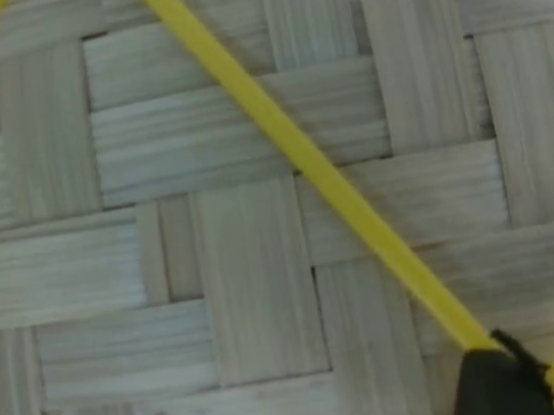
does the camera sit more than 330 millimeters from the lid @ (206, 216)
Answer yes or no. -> No.
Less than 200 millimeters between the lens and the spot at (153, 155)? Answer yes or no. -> Yes.
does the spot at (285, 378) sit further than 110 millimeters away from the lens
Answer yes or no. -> Yes.
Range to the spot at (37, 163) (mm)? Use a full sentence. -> Seen from the camera, the spot at (37, 163) lies at a depth of 147 millimeters.
